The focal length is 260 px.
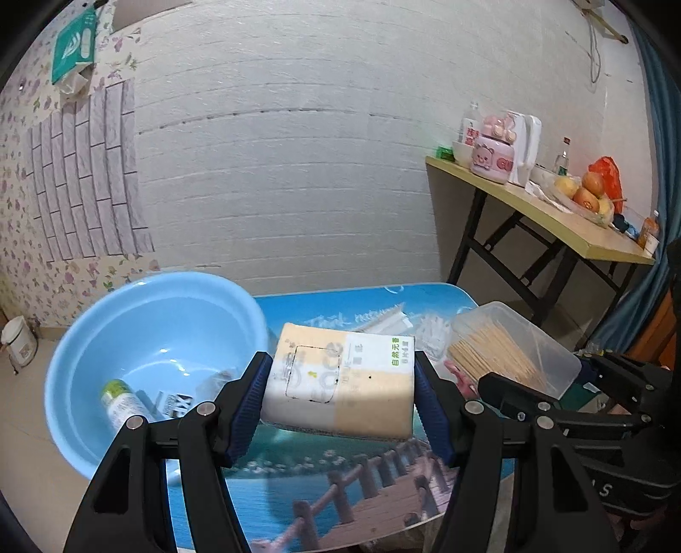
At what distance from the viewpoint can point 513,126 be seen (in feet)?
1.42

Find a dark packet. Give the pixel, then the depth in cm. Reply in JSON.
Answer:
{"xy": [174, 404], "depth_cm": 23.1}

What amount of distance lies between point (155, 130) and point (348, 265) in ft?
2.59

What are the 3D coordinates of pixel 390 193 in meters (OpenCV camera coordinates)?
(0.163, -0.303, 0.787)

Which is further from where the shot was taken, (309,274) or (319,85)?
(309,274)

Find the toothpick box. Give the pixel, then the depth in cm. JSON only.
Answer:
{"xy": [510, 353], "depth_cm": 14.0}

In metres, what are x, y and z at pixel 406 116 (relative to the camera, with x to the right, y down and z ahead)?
(0.198, -0.511, 0.637)

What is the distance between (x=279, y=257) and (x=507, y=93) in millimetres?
1035

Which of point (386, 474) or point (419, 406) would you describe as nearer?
point (419, 406)

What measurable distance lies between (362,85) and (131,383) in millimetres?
824

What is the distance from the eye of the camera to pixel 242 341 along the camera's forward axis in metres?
0.25

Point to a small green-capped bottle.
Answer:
(121, 404)

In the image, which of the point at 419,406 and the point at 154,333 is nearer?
the point at 419,406

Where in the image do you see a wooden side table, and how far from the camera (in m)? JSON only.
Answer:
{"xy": [553, 221], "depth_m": 0.331}

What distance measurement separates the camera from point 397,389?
98 mm

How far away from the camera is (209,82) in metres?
0.47

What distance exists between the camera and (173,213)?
671mm

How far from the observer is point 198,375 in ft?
0.89

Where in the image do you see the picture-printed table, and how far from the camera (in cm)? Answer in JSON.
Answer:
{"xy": [340, 480], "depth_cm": 19.3}

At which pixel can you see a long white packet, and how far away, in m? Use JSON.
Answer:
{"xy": [383, 323], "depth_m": 0.354}

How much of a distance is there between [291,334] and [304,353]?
0.036 ft

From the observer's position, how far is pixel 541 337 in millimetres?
141

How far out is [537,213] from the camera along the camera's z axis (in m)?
0.36
